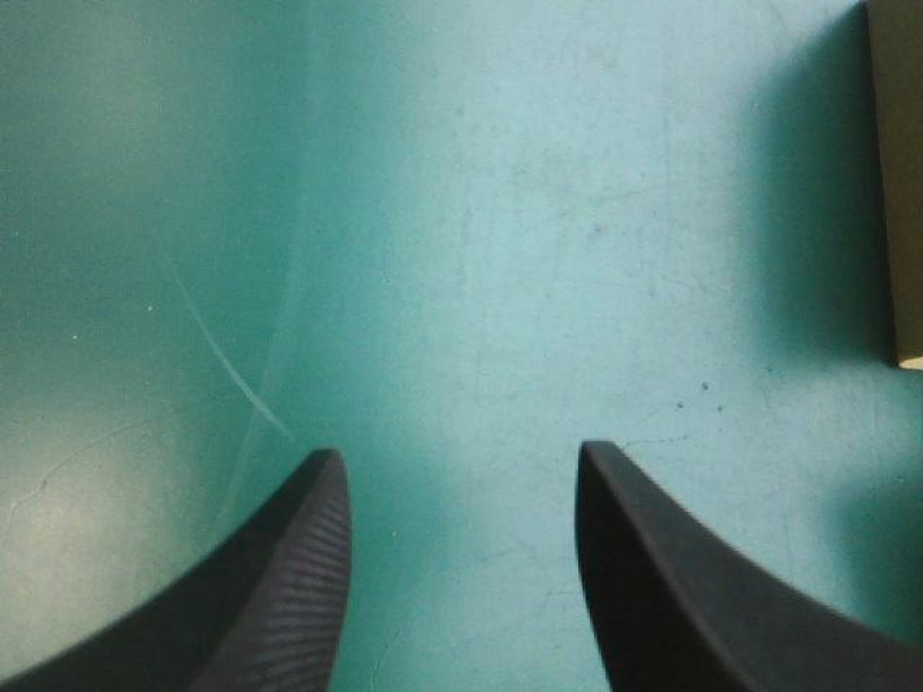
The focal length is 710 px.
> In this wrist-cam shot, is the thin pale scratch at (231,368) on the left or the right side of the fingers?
left
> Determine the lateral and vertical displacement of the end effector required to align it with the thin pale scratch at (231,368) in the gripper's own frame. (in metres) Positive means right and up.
-0.09, -0.05
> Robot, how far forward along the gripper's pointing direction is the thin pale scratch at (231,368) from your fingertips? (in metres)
0.15
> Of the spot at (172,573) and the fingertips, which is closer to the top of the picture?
the fingertips
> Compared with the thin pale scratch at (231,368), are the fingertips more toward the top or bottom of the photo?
bottom
